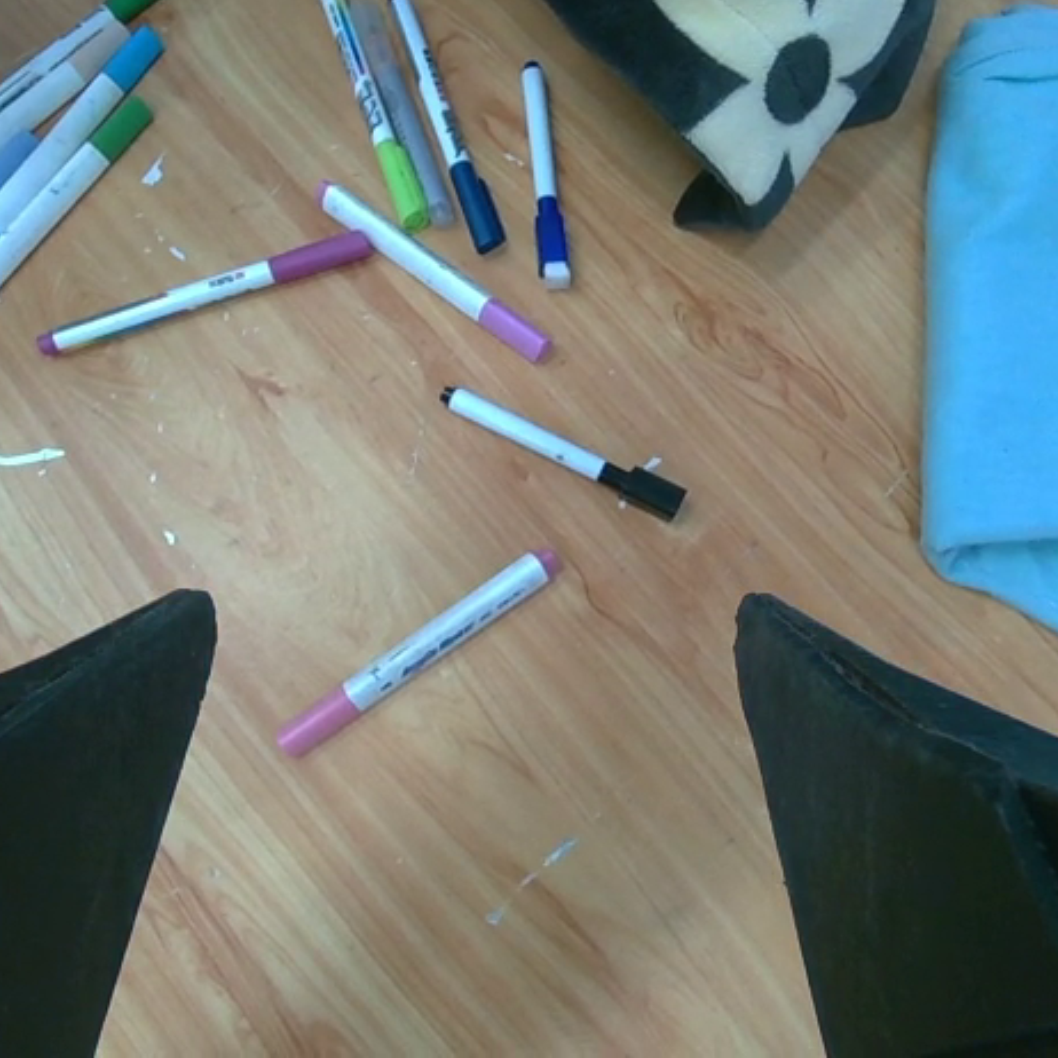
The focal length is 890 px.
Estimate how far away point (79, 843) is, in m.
0.11
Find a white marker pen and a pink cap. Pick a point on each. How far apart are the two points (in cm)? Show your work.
White marker pen: at (527, 575), depth ~ 33.7 cm
Pink cap: at (335, 713), depth ~ 32.5 cm
Offset in the image plane ~ 8.6 cm
Depth offset = 33.7 - 32.5 = 1.2 cm
Total distance = sqrt(offset in the image plane**2 + depth offset**2) = sqrt(8.6**2 + 1.2**2) = 8.7 cm
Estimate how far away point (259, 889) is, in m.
0.32
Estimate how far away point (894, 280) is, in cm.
37.7
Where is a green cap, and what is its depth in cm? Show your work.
Position in the image: (127, 124)
Edge pixels: (100, 150), (146, 104)
Size in the image = sqrt((146 - 100)**2 + (150 - 104)**2) = 65 px
Real size ~ 2.9 cm
Distance from the camera = focal length * real size / size in the image = 890 * 2.9 / 65 = 39.7 cm
